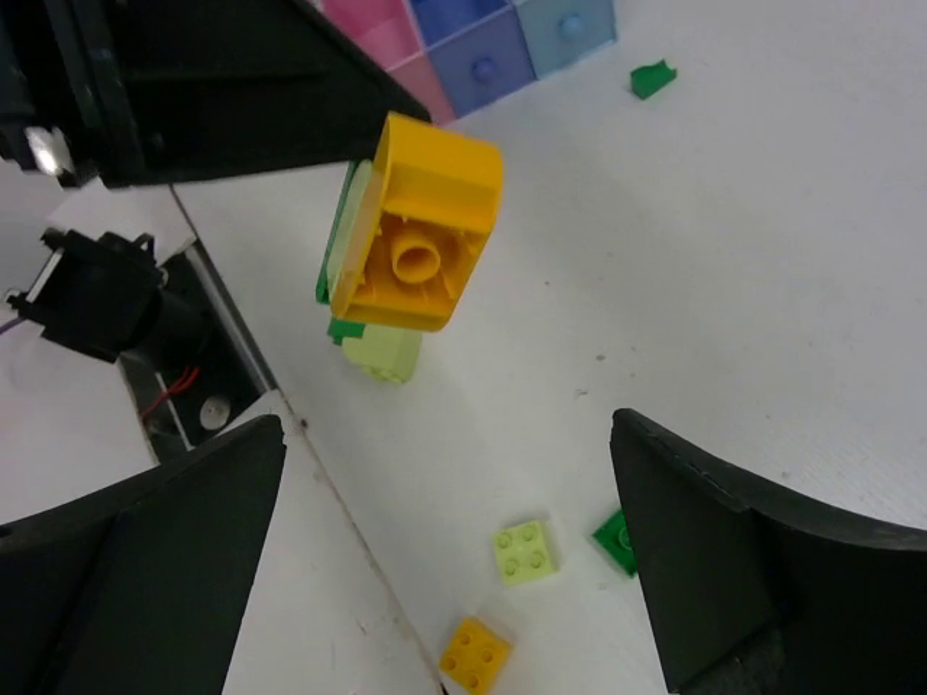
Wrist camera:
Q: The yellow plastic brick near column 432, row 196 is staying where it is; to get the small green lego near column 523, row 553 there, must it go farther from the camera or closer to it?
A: closer
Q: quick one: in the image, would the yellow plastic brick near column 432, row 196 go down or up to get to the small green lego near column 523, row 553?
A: down
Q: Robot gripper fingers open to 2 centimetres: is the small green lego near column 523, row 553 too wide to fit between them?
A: yes
